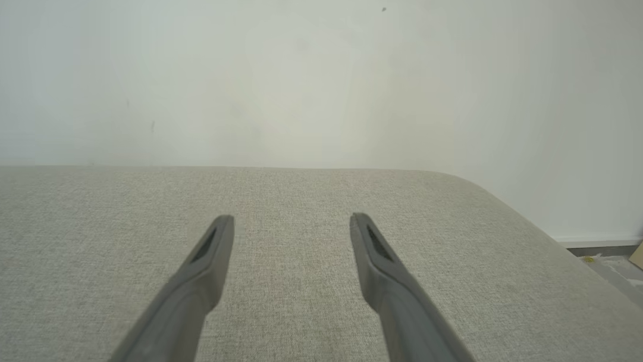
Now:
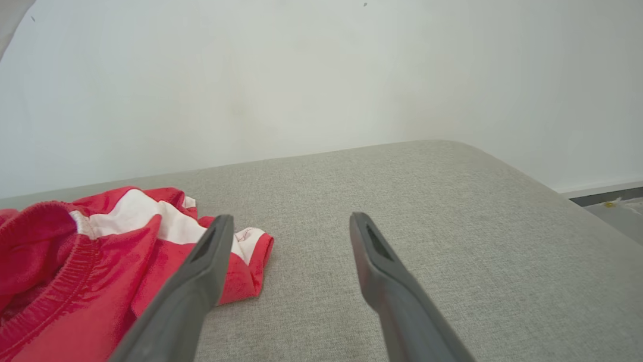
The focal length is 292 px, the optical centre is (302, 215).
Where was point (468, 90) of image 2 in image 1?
[473, 124]
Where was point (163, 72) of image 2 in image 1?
[138, 47]
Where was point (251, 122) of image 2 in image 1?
[235, 121]
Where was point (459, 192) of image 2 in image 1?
[474, 245]
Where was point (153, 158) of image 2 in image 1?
[113, 144]
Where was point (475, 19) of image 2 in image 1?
[492, 50]
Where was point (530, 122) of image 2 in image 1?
[528, 167]
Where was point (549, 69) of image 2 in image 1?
[555, 116]
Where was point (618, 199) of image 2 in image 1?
[598, 255]
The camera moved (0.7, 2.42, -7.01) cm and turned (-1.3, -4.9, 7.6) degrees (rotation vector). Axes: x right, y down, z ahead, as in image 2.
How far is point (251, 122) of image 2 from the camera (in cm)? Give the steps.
In image 1: (235, 121)
Lens distortion: small
Without the rotation = (235, 121) rotated by (1.3, 4.9, -7.6) degrees = (248, 123)
Parallax in x = 248 - 251 = -3 px, too small to triangulate
Depth ≈ 58.8 cm
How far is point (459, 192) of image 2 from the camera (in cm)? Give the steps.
In image 1: (474, 245)
Lens distortion: small
Without the rotation = (474, 245) rotated by (1.3, 4.9, -7.6) degrees = (511, 214)
Parallax in x = 511 - 459 = 52 px
Pixels from centre = 511 - 302 = 209 px
Depth = (focal length * move right - pixels from centre * move ahead) / parallax = (292 * 0.7 - 209 * (-7.01)) / 52 = (204.4 - (-1465.09)) / 52 = 1669.49 / 52 = 32.1 cm
